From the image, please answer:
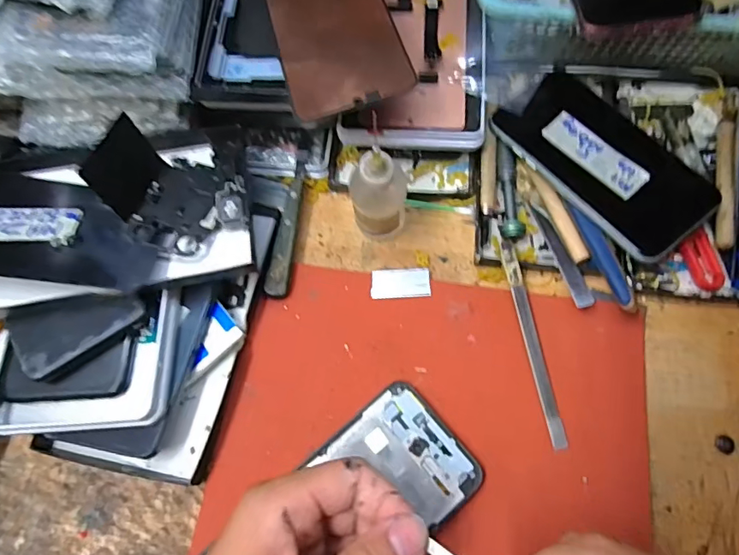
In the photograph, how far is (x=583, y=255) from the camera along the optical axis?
0.33 meters

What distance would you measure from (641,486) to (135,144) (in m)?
0.36

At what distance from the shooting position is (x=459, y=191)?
36.4 centimetres

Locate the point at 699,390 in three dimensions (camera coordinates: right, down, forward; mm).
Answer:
(207, 71, 312)

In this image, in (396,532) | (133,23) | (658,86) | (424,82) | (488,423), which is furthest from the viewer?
(658,86)

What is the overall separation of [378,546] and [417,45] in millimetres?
308

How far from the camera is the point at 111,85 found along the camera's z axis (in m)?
0.29

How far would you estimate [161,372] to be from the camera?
30.1 cm

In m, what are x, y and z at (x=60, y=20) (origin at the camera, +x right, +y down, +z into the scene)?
(-0.160, -0.133, 0.266)

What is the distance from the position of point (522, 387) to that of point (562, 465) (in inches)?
1.91

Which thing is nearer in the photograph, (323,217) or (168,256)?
(168,256)

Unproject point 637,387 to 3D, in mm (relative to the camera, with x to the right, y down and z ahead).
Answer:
(168, 69, 313)

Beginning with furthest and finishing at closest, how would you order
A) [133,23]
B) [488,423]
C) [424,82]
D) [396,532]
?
[424,82] → [488,423] → [133,23] → [396,532]

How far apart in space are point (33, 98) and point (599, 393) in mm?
377

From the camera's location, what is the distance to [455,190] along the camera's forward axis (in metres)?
0.36

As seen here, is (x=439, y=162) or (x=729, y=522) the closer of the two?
(x=729, y=522)

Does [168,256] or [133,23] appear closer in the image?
[133,23]

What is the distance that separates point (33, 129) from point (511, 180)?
0.998 feet

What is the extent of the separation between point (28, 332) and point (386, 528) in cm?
23.4

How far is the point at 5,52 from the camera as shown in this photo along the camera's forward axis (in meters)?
0.27

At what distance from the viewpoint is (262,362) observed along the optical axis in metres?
0.33

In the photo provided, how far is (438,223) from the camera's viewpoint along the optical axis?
1.183 feet

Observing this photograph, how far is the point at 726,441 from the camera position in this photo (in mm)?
299
